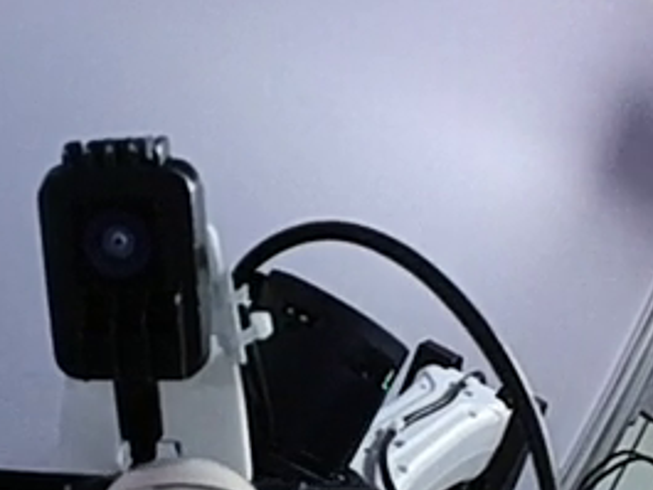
The range from the camera to the spot at pixel (x=481, y=52) is 78.9 cm.
Of the spot at pixel (x=388, y=377) and the spot at pixel (x=267, y=75), the camera is farther from the spot at pixel (x=267, y=75).
The spot at pixel (x=60, y=333) is at a depth of 18.0 cm.
From the lens, the spot at pixel (x=245, y=237) is about 72.9 cm away.
Relative to the camera, the spot at pixel (x=420, y=321) sits at a depth of 76.2 cm.
The spot at pixel (x=245, y=237) and the spot at pixel (x=420, y=321) sit about 17.7 cm from each other.
In this image, the depth of the spot at pixel (x=479, y=16) is roughly 78.9 cm.
